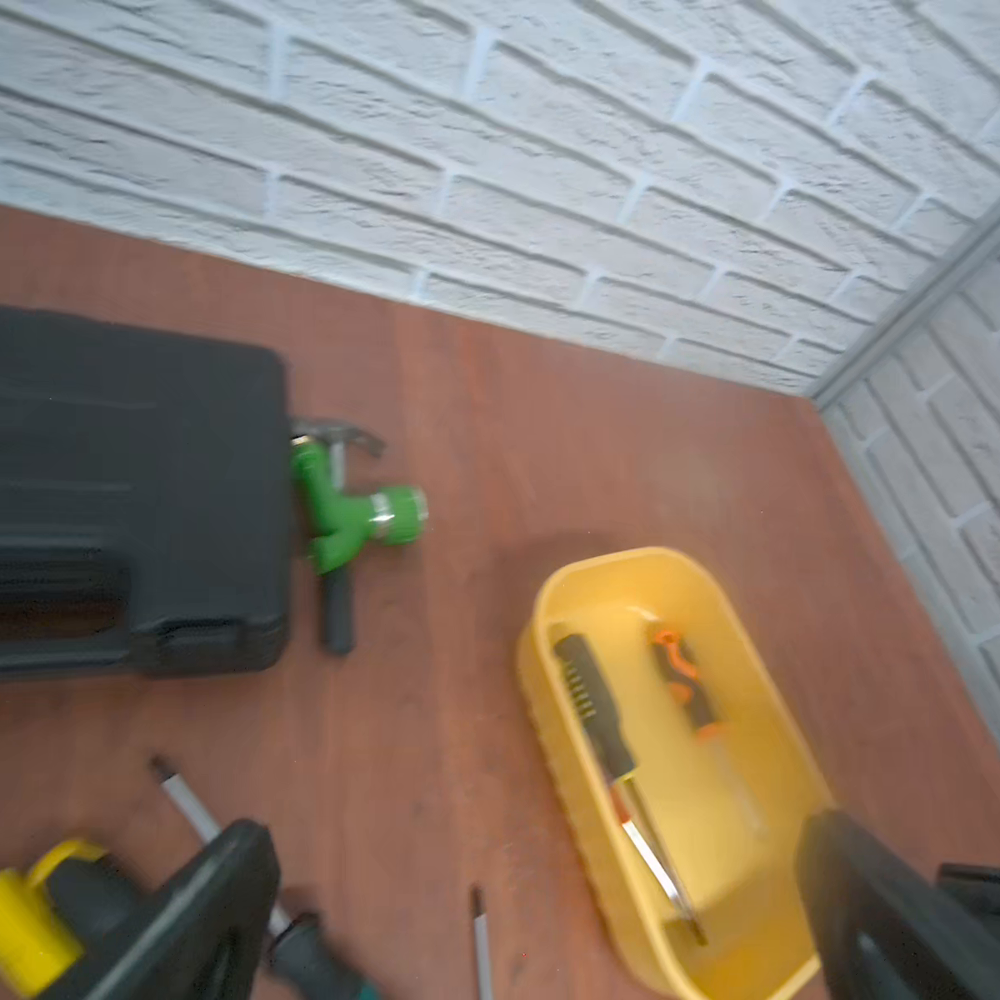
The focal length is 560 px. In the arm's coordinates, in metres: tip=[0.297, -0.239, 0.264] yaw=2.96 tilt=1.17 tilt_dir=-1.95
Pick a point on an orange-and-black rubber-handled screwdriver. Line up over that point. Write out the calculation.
Orange-and-black rubber-handled screwdriver: at (675, 661)
Spot straight below the gripper: (326, 922)
Error right in the picture ≈ 0.219 m
Error up in the picture ≈ 0.159 m
Picture right, in the arm's axes = (cos(yaw), sin(yaw)) = (cos(2.96), sin(2.96)) = (-0.984, 0.181)
Picture up, in the arm's axes = (-sin(yaw), cos(yaw)) = (-0.181, -0.984)
Move = error right × picture right + error up × picture up = 0.219 × (-0.984, 0.181) + 0.159 × (-0.181, -0.984) = (-0.244, -0.117) m
New position = tip + move = (0.297, -0.239) + (-0.244, -0.117) = (0.053, -0.356) m
Length of the move = √((-0.244)² + (-0.117)²) = 0.271 m
Lined up before moving (within 0.02 m)? 0.271 ≥ 0.02, so no
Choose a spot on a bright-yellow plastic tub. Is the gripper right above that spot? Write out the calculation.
Bright-yellow plastic tub: at (619, 592)
Spot straight below the gripper: (326, 922)
Error right in the picture ≈ 0.170 m
Error up in the picture ≈ 0.202 m
Picture right, in the arm's axes = (cos(yaw), sin(yaw)) = (cos(2.96), sin(2.96)) = (-0.984, 0.181)
Picture up, in the arm's axes = (-sin(yaw), cos(yaw)) = (-0.181, -0.984)
Move = error right × picture right + error up × picture up = 0.170 × (-0.984, 0.181) + 0.202 × (-0.181, -0.984) = (-0.204, -0.168) m
New position = tip + move = (0.297, -0.239) + (-0.204, -0.168) = (0.093, -0.407) m
Length of the move = √((-0.204)² + (-0.168)²) = 0.264 m
Lined up (within 0.02 m)? 0.264 ≥ 0.02, so no
